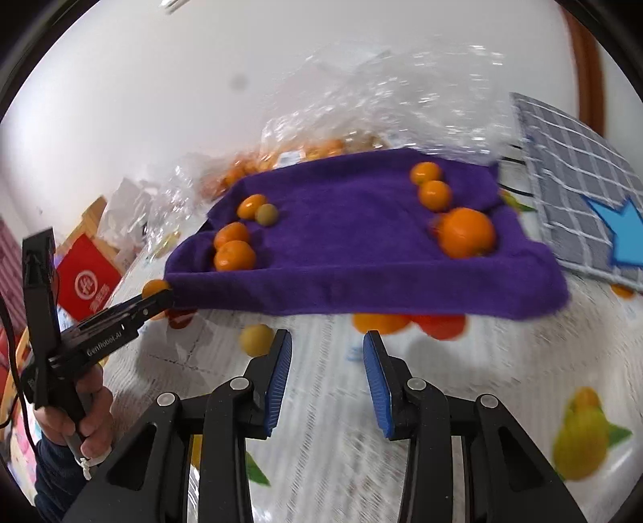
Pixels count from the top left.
- closer to viewer the point at x=400, y=339 vs the point at x=148, y=181: The point at x=400, y=339
- camera depth of the point at x=230, y=156: 16.6 inches
- the point at x=221, y=335 range from camera: 7.8 inches
